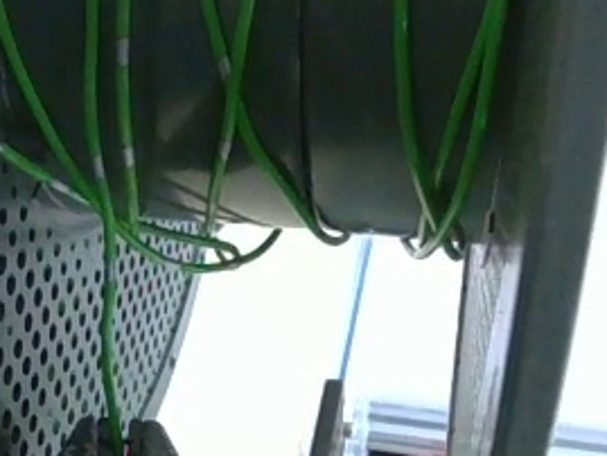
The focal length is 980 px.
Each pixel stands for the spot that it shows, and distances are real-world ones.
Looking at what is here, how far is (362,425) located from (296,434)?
15.38 inches

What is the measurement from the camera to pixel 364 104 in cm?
11.6

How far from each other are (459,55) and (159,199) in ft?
0.14

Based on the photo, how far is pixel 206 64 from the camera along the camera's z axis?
0.12 meters

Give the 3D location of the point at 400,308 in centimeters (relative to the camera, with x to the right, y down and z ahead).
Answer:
(7.8, 6.8, 84.6)

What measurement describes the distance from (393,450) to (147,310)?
777 mm

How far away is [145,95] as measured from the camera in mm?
120

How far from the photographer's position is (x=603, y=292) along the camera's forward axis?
0.80 m

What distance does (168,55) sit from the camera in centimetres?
11.8

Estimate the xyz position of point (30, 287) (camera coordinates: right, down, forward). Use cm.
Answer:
(-3.9, 0.8, 13.5)

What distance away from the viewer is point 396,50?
111 mm

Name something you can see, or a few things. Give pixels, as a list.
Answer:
- thin green cable (93, 111)

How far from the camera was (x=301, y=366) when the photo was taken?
468 mm

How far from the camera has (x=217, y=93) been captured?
4.67 inches
